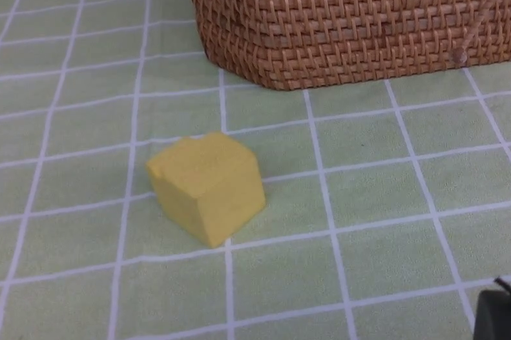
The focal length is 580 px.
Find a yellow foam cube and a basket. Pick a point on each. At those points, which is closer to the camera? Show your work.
Yellow foam cube: at (206, 180), depth ≈ 24.5 cm
Basket: at (323, 14), depth ≈ 30.8 cm
Depths: 24.5 < 30.8
Answer: yellow foam cube
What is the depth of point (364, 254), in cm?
25.7
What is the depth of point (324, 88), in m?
0.338
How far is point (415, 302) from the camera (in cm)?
23.9
